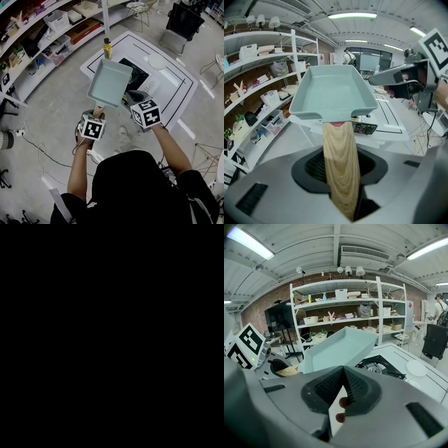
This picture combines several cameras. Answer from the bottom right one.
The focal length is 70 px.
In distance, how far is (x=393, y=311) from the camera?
1387 mm

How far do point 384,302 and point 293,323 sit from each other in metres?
2.754

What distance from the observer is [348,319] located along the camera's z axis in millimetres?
1390

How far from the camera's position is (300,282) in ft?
5.604

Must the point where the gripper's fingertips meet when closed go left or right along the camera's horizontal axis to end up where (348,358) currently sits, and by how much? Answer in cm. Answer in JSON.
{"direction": "right", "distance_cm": 3.3}

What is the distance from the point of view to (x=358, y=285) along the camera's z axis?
137.0 cm

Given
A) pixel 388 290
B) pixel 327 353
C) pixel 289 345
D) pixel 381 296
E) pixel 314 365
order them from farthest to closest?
pixel 289 345, pixel 388 290, pixel 381 296, pixel 327 353, pixel 314 365

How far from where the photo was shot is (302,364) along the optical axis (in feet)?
0.596

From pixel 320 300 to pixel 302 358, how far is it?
1835mm

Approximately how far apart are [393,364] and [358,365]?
0.633 feet

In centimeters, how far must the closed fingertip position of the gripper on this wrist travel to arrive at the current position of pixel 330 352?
14.1

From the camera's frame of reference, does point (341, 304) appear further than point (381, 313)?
Yes

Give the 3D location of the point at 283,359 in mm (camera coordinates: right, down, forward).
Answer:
(-171, 75, 181)

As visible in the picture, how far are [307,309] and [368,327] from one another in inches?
75.31

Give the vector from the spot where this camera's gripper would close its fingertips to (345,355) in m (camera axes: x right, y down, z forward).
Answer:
(0.025, 0.009, 0.095)

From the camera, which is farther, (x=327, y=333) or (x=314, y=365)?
(x=327, y=333)

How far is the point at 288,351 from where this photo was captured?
2.341 meters

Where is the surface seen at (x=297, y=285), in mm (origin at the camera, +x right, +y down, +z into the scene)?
(-1326, -1643, 1741)

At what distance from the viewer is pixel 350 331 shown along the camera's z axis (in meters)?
0.259

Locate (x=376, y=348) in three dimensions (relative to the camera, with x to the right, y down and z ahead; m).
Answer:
(0.416, 0.127, 0.604)

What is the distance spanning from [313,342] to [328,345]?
55.15 inches

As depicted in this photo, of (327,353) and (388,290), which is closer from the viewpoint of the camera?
(327,353)

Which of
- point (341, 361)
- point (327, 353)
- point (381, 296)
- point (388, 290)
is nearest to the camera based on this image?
point (341, 361)

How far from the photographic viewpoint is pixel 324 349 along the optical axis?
0.274 metres

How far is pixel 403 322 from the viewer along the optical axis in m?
1.477

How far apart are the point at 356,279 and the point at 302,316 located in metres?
1.836

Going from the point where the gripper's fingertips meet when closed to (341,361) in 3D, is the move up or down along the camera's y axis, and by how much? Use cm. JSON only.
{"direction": "down", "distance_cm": 2.3}
